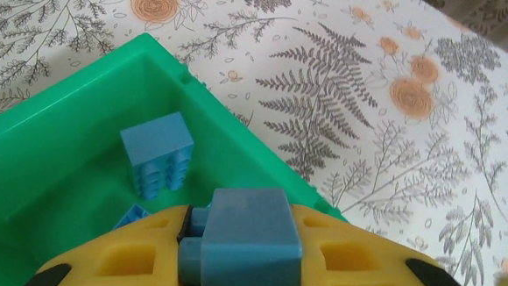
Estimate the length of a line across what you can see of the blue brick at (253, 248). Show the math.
Actual size ≈ 2.4 cm
Endpoints: (179, 248), (301, 248)
Size in the image = 301 − 179 = 122 px
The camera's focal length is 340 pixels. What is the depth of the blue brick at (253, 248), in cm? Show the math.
Distance from the camera = focal length × actual size / size in the image = 340 × 2.4 / 122 = 6.7 cm
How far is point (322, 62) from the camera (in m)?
0.299
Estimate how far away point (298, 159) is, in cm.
24.9
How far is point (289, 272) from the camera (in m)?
0.065
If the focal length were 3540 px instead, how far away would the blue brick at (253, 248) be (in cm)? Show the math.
Distance from the camera = focal length × actual size / size in the image = 3540 × 2.4 / 122 = 69.6 cm
